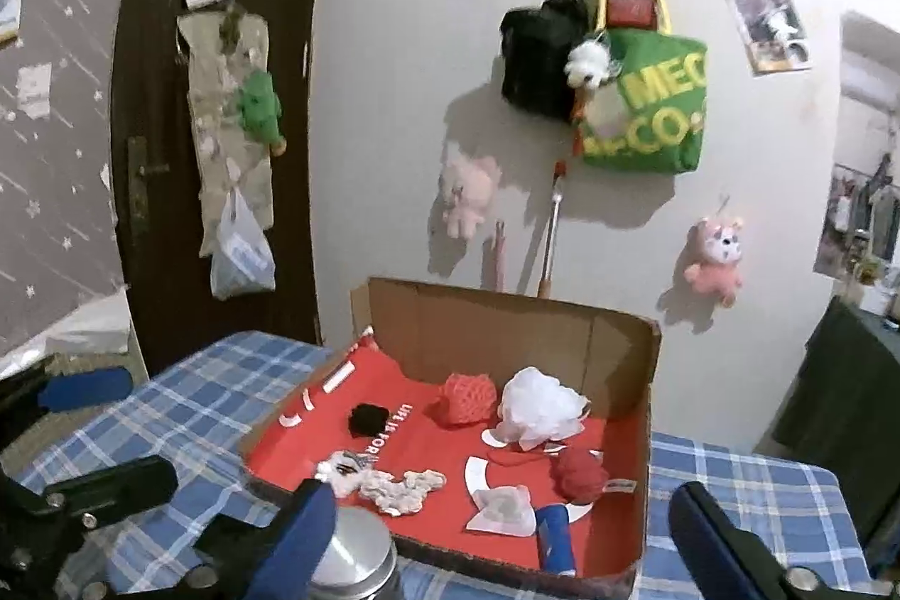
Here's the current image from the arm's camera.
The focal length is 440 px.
What width must the gripper clear to close on the white tissue at <540, 408> (inches)?
Answer: About 4 inches.
